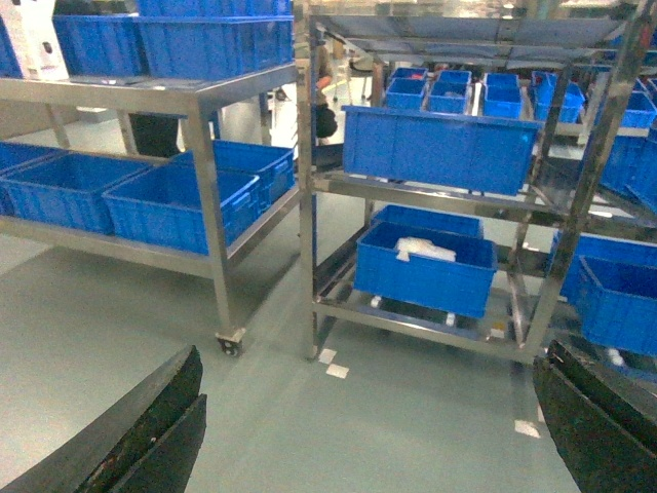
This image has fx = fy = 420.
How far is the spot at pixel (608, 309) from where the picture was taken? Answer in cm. About 113.7 centimetres
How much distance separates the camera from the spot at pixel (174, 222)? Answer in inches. About 51.3 inches
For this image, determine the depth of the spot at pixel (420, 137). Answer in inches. About 40.5 inches
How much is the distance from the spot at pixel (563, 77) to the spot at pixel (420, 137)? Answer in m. About 0.690 metres
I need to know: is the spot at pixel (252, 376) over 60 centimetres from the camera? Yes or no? Yes
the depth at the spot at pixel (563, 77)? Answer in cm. About 135.5 centimetres
